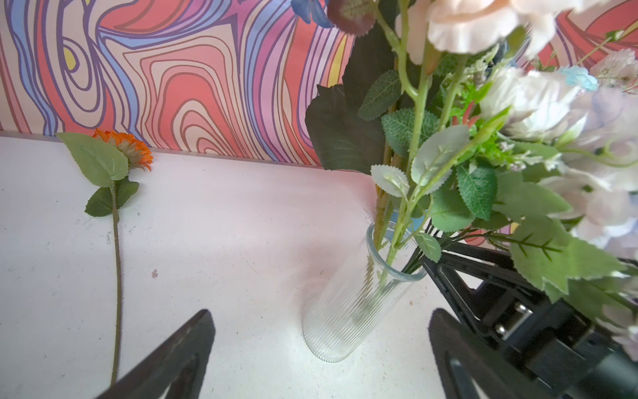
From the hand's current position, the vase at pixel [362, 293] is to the right.
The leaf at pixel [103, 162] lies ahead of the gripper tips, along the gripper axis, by 0.28 m.
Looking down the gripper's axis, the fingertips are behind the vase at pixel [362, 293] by 0.11 m.
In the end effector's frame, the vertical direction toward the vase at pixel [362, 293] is down.
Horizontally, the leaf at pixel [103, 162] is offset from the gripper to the left.
